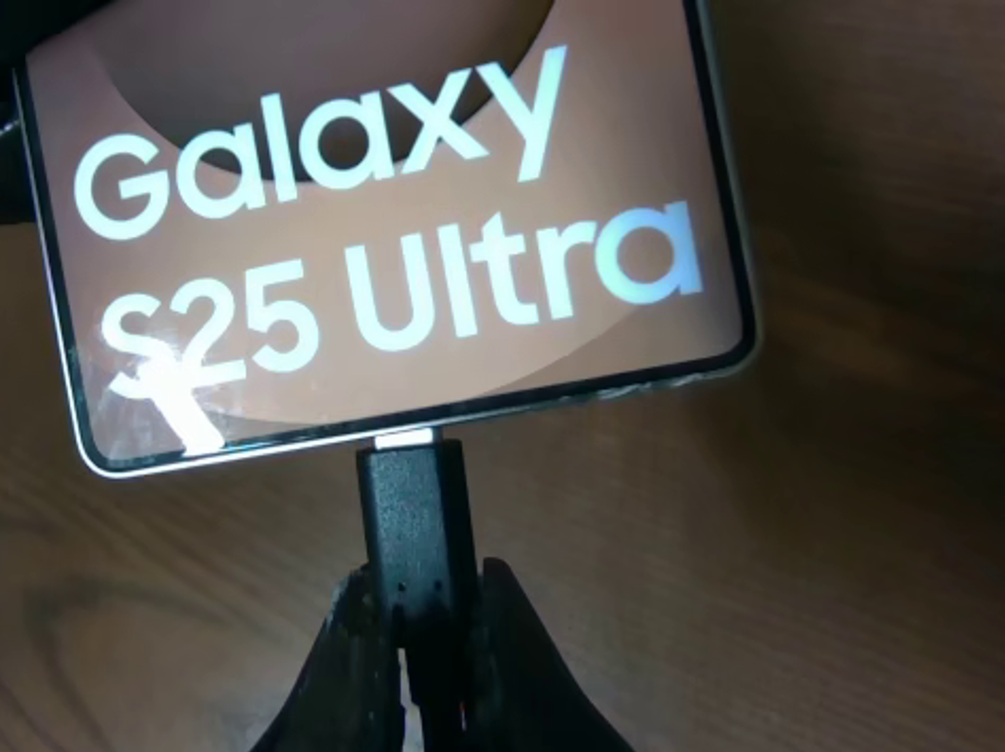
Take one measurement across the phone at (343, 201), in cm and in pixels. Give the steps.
Actual span ~ 7.6 cm
Endpoints: (45, 252), (727, 136)
Apparent span = sqrt((727 - 45)**2 + (252 - 136)**2) = 692 px
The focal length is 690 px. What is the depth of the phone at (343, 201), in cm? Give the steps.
Depth = focal length * actual span / apparent span = 690 * 7.6 / 692 = 7.6 cm
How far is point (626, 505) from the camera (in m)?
0.267
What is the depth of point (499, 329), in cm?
7.3
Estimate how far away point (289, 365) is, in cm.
7.5
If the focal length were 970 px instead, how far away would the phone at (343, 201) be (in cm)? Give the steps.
Depth = focal length * actual span / apparent span = 970 * 7.6 / 692 = 10.7 cm
